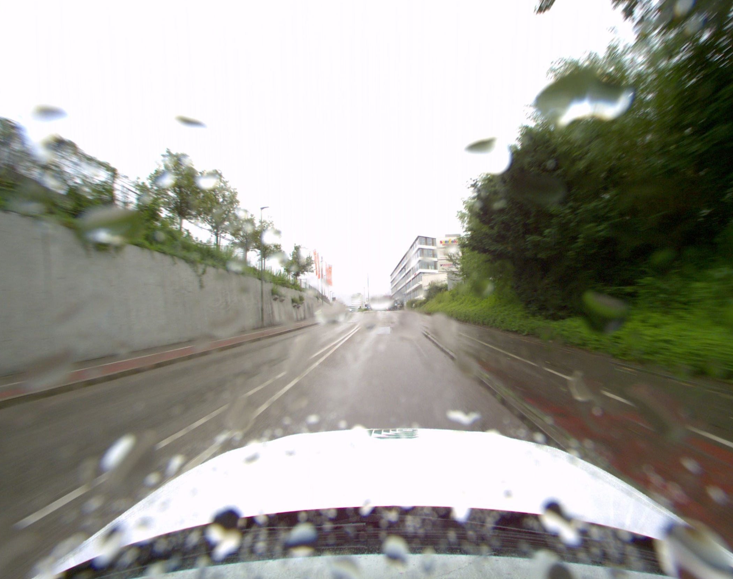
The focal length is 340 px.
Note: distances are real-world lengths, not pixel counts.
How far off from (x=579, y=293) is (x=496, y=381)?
6.10 m

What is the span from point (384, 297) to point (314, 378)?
56831 millimetres

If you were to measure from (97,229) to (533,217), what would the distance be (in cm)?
1462

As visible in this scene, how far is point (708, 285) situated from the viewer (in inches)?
234

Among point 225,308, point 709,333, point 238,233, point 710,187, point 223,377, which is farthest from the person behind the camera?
point 238,233

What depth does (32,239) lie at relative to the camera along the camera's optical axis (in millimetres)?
9232

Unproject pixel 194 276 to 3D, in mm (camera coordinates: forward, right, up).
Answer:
(16296, -7980, 564)

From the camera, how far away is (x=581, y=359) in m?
6.71

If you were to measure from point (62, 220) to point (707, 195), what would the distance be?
72.2 ft

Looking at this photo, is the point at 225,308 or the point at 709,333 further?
the point at 225,308

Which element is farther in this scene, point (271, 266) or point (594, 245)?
point (271, 266)

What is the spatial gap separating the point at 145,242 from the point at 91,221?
9.21ft

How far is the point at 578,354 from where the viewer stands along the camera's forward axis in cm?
711

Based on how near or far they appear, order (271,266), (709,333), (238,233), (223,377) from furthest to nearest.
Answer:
(271,266)
(238,233)
(223,377)
(709,333)

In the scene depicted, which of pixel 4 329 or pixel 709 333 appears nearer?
pixel 709 333

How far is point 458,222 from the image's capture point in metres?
17.2

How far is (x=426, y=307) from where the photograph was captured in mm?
39680

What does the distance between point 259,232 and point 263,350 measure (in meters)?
16.1

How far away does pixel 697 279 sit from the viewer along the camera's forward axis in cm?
595

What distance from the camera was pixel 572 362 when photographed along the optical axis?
640 centimetres

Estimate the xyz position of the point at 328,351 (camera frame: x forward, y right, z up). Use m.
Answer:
(11.36, -1.26, -2.07)

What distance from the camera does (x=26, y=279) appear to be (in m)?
8.89

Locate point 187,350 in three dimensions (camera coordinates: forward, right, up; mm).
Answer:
(13075, -6704, -2290)
